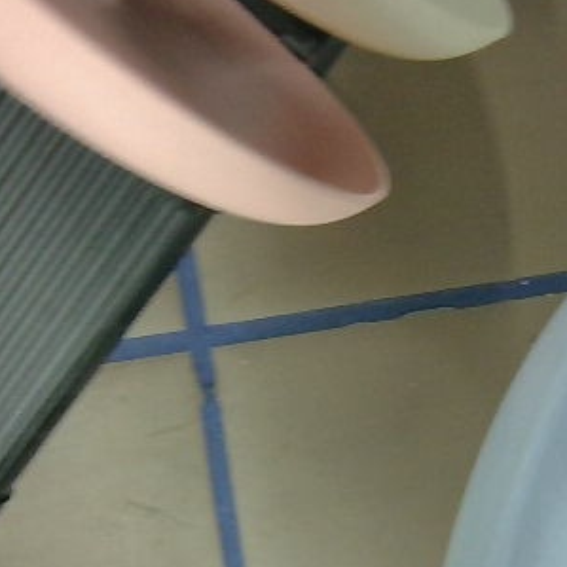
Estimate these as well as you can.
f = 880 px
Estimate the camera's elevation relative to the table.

It's 39.5 cm up.

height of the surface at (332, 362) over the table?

Its height is 0.0 cm.

